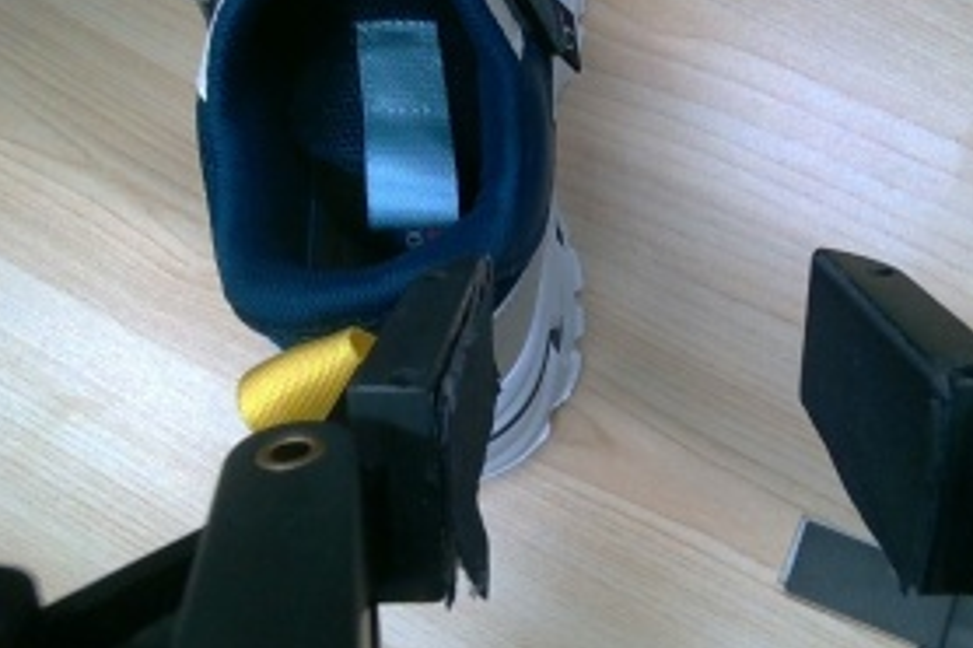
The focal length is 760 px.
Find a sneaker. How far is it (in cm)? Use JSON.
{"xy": [390, 57], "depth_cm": 18.4}
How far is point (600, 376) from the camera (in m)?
0.225
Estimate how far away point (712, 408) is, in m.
0.223
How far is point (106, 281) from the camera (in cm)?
23.2
